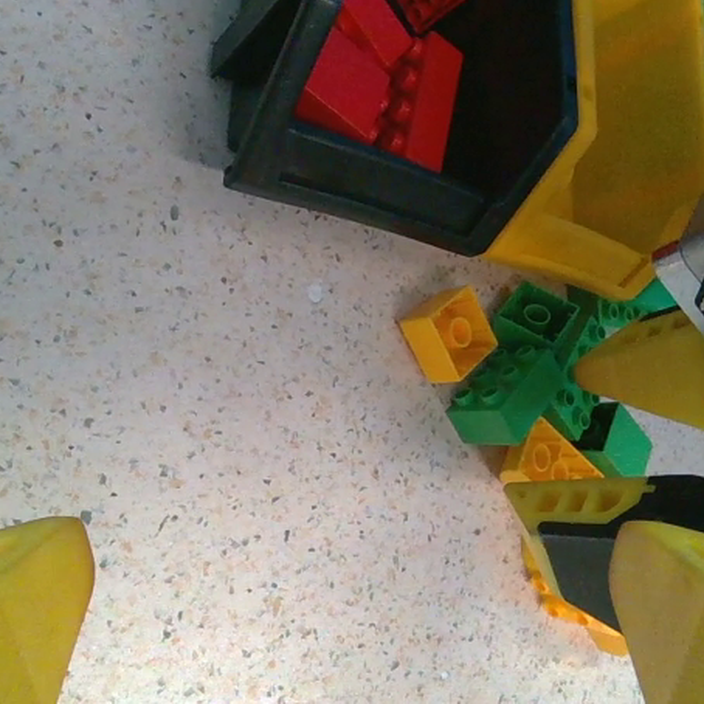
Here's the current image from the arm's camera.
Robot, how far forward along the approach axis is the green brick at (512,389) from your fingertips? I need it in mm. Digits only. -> 159
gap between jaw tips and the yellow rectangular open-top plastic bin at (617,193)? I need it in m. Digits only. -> 0.308
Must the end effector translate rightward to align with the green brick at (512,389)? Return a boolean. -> true
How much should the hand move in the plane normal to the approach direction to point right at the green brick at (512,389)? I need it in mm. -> right 71, down 71
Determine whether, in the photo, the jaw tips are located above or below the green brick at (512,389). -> below
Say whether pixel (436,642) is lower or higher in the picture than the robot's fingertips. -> lower
